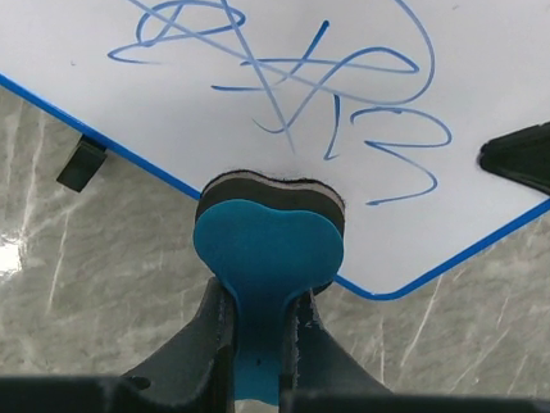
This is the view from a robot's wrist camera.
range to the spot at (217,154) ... 0.249 m
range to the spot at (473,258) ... 0.379 m
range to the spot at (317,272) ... 0.119 m
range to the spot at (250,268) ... 0.119 m
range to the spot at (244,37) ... 0.207 m
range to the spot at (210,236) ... 0.117 m
